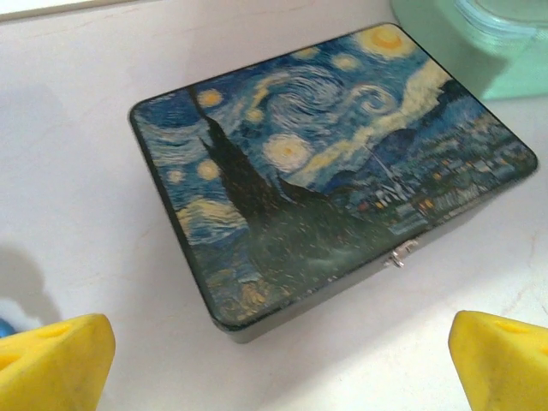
The spot at (28, 167) closer than the spot at (316, 118)? Reply YES or NO. -> NO
The spot at (199, 103) closer than the spot at (136, 164)? Reply YES or NO. -> YES
The dark blue painted box seen at (330, 163) closer than the spot at (410, 50)? Reply YES or NO. -> YES
The spot at (483, 189) closer than the spot at (400, 92)? Reply YES or NO. -> YES
So how far is the spot at (28, 167) from the dark blue painted box seen at (330, 163) in meters? -> I'd say 0.287 m.
